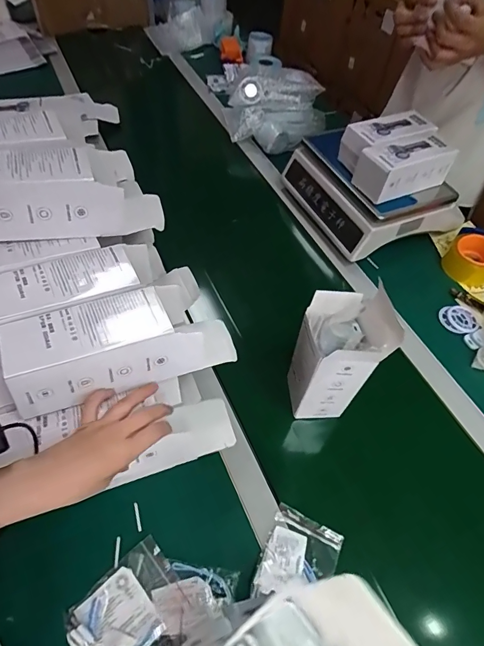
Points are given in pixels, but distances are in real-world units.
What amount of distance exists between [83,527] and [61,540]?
27mm

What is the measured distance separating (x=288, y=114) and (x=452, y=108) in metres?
0.356

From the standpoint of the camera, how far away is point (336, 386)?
0.522 metres

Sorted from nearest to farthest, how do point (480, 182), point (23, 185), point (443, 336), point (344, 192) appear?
point (23, 185) < point (443, 336) < point (344, 192) < point (480, 182)

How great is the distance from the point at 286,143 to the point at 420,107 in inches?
11.85

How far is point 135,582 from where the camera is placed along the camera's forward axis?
456mm

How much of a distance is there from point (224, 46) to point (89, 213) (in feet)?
3.266

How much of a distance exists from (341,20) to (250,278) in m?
1.166

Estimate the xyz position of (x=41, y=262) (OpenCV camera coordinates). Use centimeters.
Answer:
(-22.8, -6.8, 45.4)

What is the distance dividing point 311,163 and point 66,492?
29.25 inches

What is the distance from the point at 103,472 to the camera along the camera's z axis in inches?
14.42

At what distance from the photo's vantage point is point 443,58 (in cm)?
64.6

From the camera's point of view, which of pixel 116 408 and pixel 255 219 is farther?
pixel 255 219

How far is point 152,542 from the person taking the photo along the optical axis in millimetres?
473

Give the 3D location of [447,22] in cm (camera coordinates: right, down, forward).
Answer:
(31.3, -45.9, 61.2)

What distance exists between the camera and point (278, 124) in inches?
37.23

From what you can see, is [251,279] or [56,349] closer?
[56,349]

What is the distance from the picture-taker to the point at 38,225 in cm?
46.1

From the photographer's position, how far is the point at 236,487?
0.529 metres

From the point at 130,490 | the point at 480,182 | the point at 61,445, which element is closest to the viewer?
the point at 61,445

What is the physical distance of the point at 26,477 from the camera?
1.129 ft

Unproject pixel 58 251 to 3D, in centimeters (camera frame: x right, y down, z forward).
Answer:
(-21.7, -8.4, 47.4)

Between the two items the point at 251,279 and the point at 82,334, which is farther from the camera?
the point at 251,279
